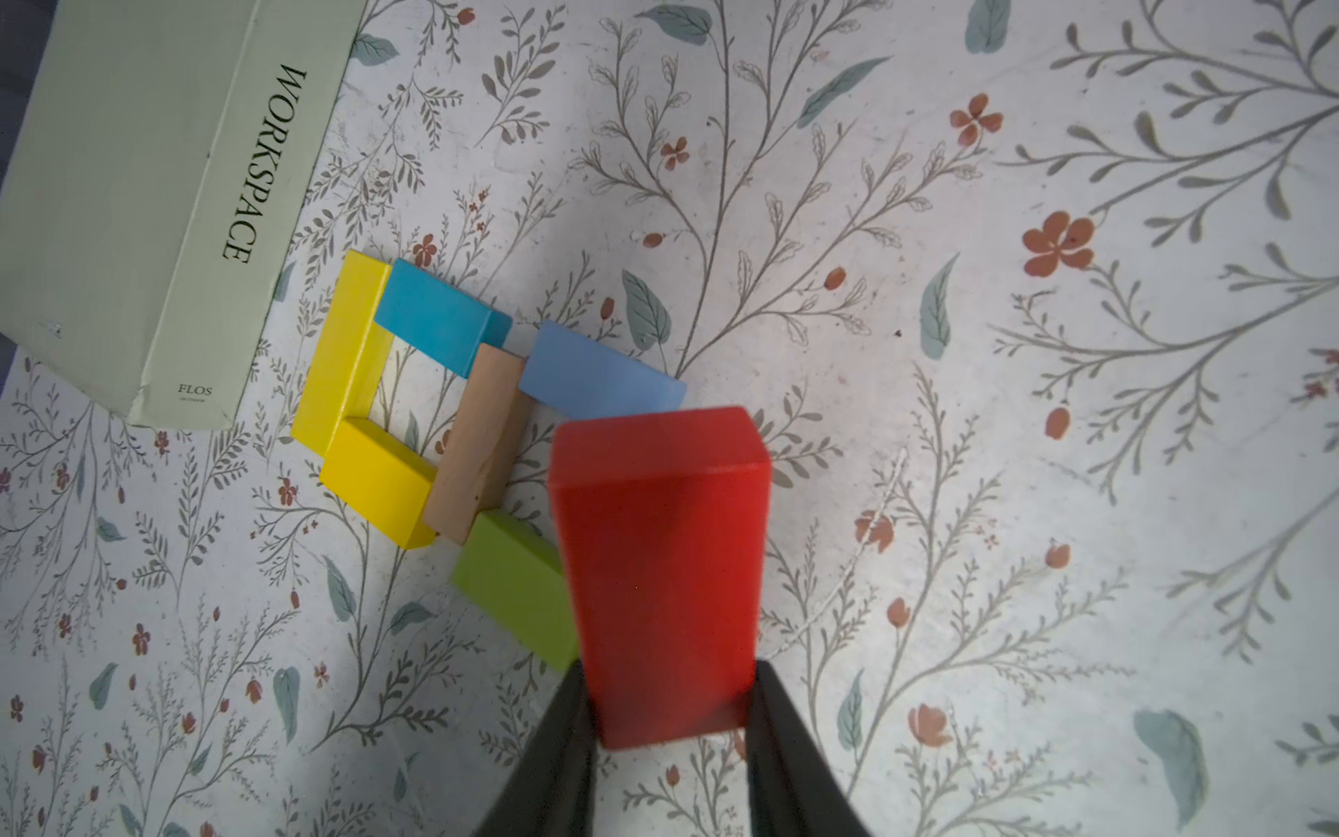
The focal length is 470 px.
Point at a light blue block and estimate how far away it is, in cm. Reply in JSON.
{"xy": [429, 315], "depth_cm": 20.0}
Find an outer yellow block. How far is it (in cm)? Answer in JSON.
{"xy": [351, 356], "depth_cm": 21.4}
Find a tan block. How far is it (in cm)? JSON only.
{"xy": [490, 416], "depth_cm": 18.8}
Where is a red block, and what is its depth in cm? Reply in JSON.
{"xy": [657, 483], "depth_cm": 6.6}
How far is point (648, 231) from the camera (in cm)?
18.7
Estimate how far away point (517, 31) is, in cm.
21.4
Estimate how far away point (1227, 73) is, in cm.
13.2
